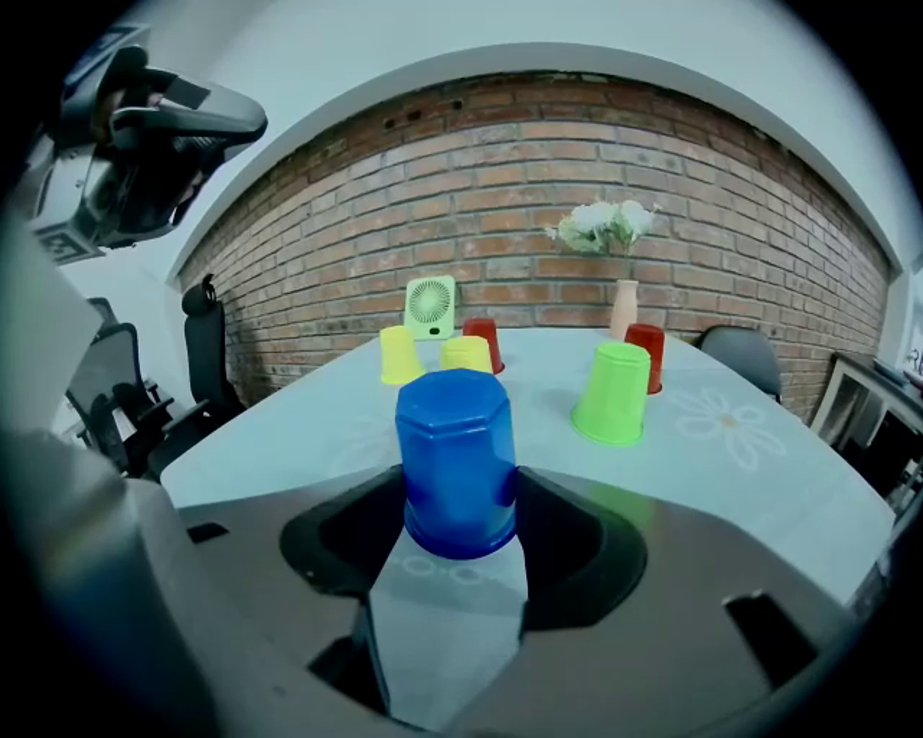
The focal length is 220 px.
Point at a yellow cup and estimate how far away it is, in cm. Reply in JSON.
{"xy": [466, 352], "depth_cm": 20.2}
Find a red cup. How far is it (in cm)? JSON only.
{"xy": [476, 326], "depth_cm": 30.3}
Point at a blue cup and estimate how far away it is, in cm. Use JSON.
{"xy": [453, 415], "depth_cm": 7.6}
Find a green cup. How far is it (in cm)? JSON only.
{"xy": [607, 414], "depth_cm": 16.1}
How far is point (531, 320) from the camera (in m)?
0.531
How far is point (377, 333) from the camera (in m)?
0.654
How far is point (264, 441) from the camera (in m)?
0.194
